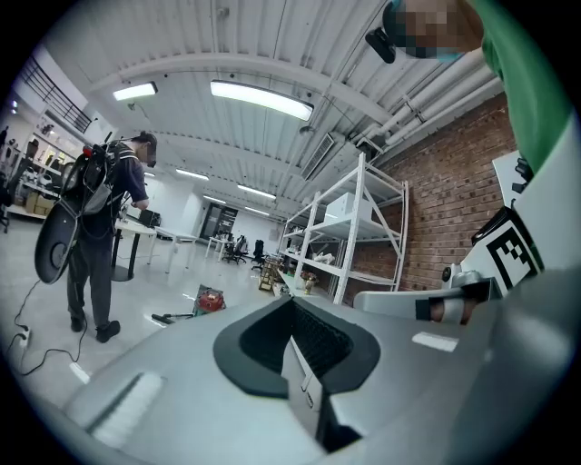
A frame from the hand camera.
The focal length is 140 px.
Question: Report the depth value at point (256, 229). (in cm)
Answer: 555 cm.

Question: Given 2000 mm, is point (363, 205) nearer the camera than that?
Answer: Yes.

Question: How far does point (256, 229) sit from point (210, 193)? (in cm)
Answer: 242 cm.

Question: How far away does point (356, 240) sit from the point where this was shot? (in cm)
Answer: 172 cm.

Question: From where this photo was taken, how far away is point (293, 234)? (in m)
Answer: 2.73 m.

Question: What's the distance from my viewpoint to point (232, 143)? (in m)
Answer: 2.54 m.

